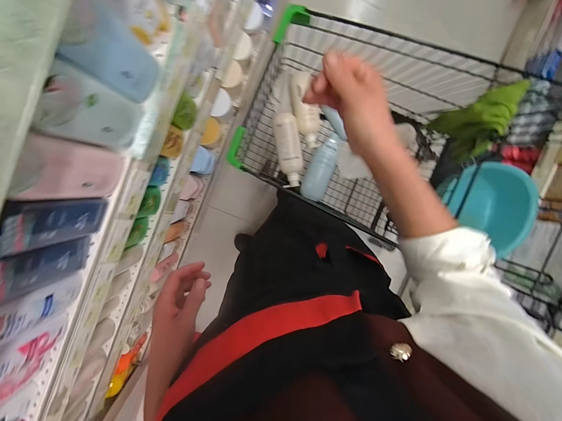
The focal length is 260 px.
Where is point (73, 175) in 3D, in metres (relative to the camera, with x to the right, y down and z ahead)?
(-0.299, -0.051, 0.378)

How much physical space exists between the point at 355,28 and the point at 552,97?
1.038 meters

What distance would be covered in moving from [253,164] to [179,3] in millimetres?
435

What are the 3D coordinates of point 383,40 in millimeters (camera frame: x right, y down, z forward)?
(217, -363, 559)

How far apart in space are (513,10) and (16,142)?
1890mm

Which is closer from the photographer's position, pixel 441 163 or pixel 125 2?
pixel 125 2

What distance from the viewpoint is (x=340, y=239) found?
448mm

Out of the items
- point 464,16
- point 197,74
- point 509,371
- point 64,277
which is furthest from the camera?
point 464,16

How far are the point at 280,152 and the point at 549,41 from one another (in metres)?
1.275

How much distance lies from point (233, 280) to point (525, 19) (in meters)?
1.822

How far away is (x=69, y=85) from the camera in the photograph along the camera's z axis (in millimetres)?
294

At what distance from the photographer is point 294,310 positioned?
23.8cm

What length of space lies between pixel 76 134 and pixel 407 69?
0.674 metres

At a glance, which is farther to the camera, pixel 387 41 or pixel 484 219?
pixel 484 219

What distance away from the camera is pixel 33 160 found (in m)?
0.310

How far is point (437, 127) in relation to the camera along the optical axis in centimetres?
57.8

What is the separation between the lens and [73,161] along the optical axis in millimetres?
373

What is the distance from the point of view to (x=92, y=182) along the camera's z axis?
42.3 centimetres

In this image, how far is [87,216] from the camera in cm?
44.6

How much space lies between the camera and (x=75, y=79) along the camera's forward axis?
0.985ft

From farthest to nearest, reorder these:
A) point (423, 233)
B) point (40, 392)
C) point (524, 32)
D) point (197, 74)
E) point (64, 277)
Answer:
point (524, 32) > point (197, 74) > point (40, 392) > point (64, 277) > point (423, 233)

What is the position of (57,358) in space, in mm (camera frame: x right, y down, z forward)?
(-437, 290, 513)

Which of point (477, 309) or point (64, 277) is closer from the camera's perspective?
point (477, 309)
